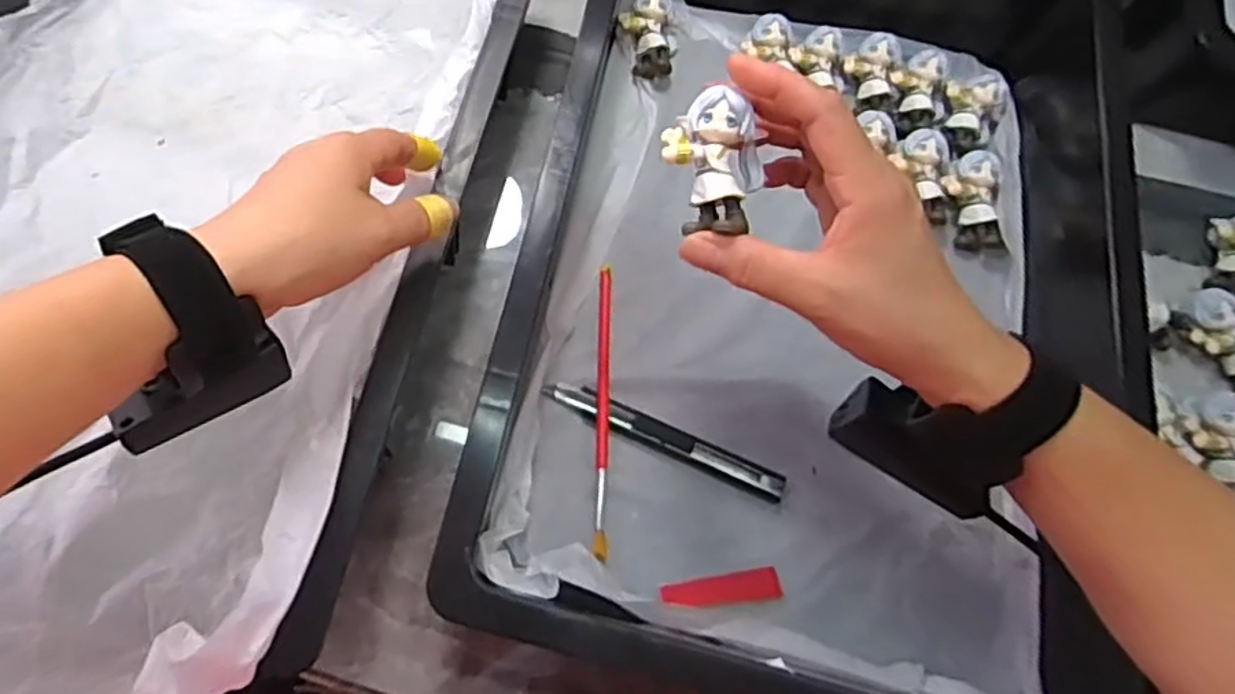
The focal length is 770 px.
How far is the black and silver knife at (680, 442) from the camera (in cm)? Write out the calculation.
Edges: (546, 385), (784, 491)
Physical size across the line of sight ~ 14.8 cm
Size in pixels = sqrt((784 - 546)**2 + (491 - 385)**2) = 261 px
Distance = focal length * physical size / size in pixels = 770 * 14.8 / 261 = 43.7 cm
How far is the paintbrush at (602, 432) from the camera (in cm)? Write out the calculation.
Edges: (605, 266), (600, 562)
Physical size across the line of sight ~ 16.8 cm
Size in pixels = sqrt((605 - 600)**2 + (562 - 266)**2) = 296 px
Distance = focal length * physical size / size in pixels = 770 * 16.8 / 296 = 43.7 cm
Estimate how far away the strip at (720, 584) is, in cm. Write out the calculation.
Edges: (661, 601), (780, 581)
Physical size across the line of sight ~ 6.3 cm
Size in pixels = sqrt((780 - 661)**2 + (601 - 581)**2) = 121 px
Distance = focal length * physical size / size in pixels = 770 * 6.3 / 121 = 40.1 cm
